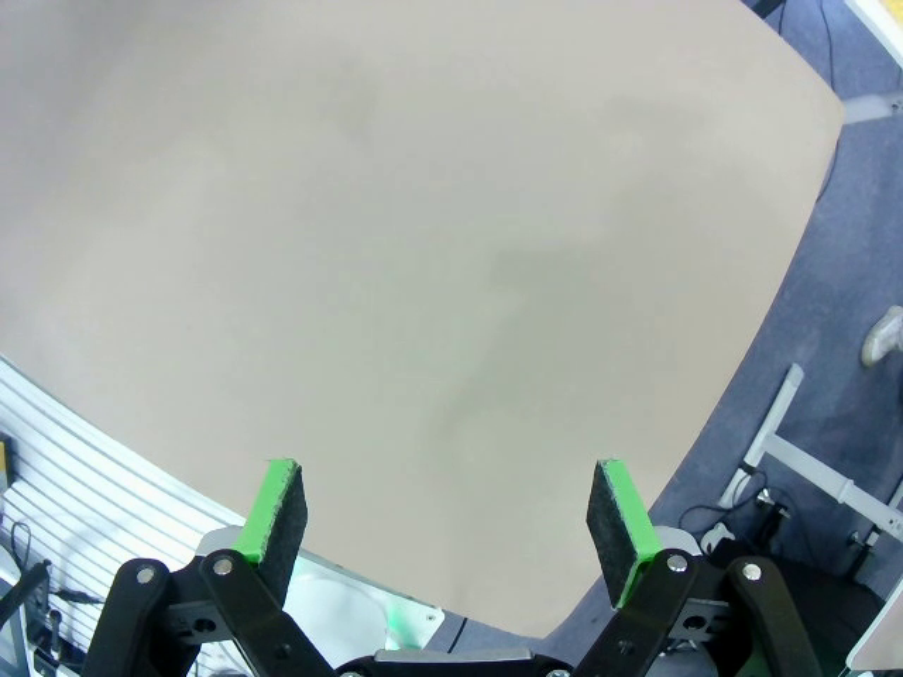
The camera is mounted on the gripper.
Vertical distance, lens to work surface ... 13.9 inches.
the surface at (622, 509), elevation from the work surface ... 10.1 inches.
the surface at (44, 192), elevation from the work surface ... 0.0 inches.
